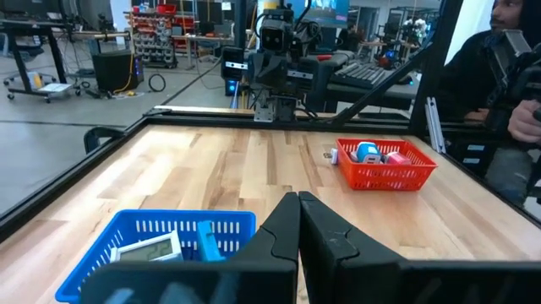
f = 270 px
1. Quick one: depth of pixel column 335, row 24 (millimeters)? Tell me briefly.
The estimated depth of pixel column 335, row 24 from the camera is 1294 mm.
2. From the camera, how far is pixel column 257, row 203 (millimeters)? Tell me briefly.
In this image, the depth of pixel column 257, row 203 is roughly 429 mm.
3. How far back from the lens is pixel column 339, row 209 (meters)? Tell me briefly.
Pixel column 339, row 209 appears at a camera distance of 0.426 m.
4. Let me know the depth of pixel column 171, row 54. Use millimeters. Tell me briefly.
In camera coordinates, pixel column 171, row 54 has a depth of 4749 mm.
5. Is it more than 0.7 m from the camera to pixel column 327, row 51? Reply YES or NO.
YES
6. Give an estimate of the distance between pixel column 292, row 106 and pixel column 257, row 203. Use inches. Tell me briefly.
distance from pixel column 292, row 106 to pixel column 257, row 203 is roughly 14.2 in
